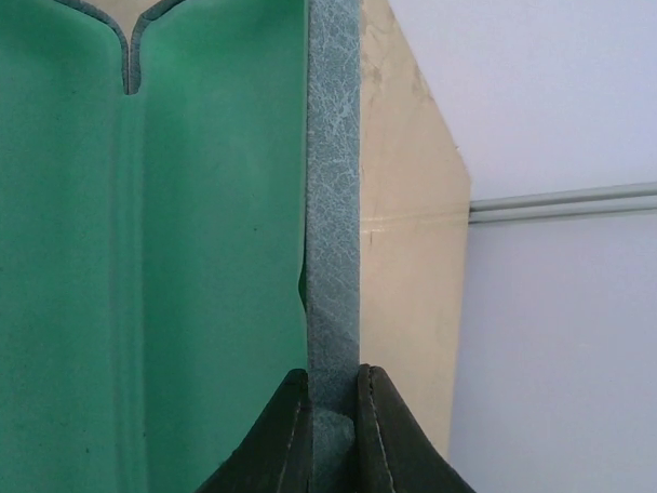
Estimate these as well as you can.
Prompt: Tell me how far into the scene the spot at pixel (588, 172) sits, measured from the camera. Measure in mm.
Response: 533 mm

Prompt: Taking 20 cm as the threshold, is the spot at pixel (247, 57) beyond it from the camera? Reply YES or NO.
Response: NO

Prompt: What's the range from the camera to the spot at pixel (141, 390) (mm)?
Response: 120 mm

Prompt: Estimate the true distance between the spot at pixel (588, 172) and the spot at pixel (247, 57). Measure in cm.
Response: 55.9 cm

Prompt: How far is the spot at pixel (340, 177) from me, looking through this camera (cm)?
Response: 7.7 cm

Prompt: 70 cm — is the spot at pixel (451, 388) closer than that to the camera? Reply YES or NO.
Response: YES

